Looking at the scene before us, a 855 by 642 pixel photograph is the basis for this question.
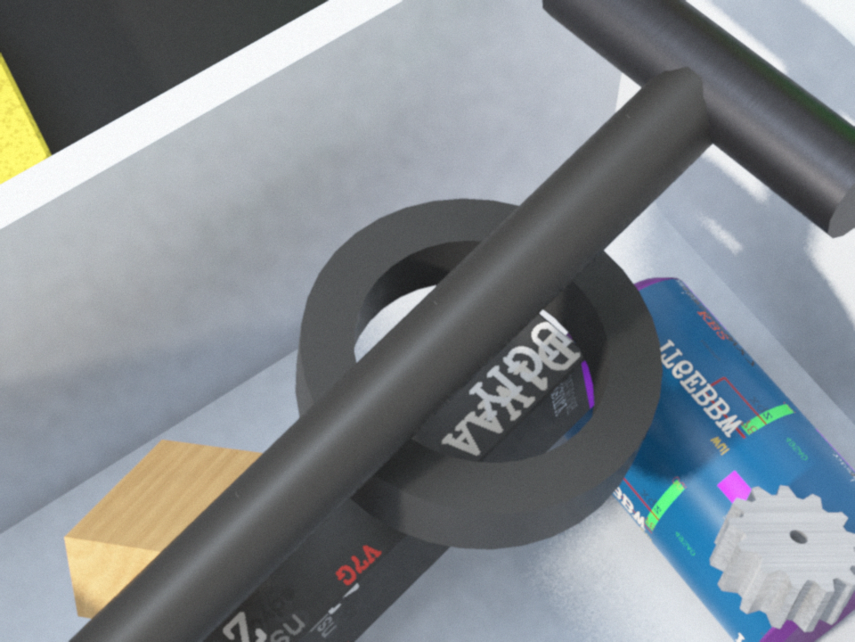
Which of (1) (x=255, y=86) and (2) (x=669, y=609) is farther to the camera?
(2) (x=669, y=609)

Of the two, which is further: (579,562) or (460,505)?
(579,562)

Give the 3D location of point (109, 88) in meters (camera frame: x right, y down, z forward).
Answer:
(-0.127, -0.093, 0.719)

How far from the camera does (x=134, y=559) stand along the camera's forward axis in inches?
19.51

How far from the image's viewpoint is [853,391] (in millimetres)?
634

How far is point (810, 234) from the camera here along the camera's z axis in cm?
60.0

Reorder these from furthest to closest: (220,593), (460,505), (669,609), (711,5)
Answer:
(669,609) > (711,5) > (460,505) > (220,593)

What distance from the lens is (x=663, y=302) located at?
0.597 metres

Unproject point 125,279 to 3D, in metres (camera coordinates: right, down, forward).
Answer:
(-0.093, -0.013, 0.549)

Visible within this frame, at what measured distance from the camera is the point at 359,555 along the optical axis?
0.541 meters

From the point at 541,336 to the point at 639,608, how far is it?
0.112 m

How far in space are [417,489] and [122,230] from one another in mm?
117

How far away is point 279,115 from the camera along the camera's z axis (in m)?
0.533

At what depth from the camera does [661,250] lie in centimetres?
68.1

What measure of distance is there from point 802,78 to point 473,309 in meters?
0.147

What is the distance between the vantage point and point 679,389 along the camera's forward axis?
1.903 feet

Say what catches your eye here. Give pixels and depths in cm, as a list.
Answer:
- gear (786, 558): 52.1 cm

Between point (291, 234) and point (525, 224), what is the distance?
0.132 m
